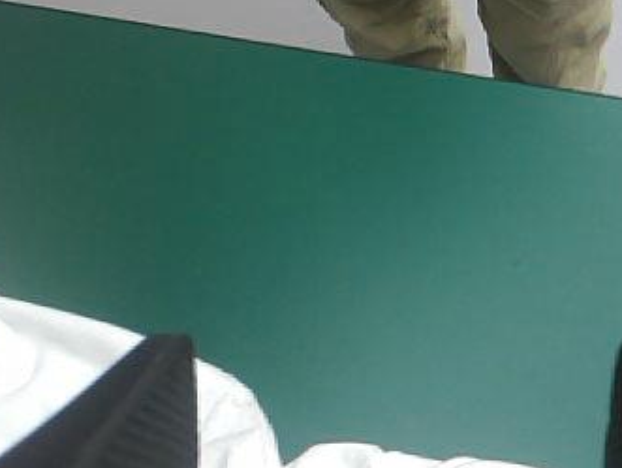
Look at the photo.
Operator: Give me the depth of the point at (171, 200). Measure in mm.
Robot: 553
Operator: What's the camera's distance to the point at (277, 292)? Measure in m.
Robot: 0.513
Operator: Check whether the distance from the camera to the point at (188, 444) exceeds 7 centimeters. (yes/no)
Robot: Yes
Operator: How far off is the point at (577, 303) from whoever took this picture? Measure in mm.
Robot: 492
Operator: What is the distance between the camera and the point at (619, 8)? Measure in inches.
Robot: 63.8
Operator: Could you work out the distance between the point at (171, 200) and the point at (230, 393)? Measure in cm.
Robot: 13.2
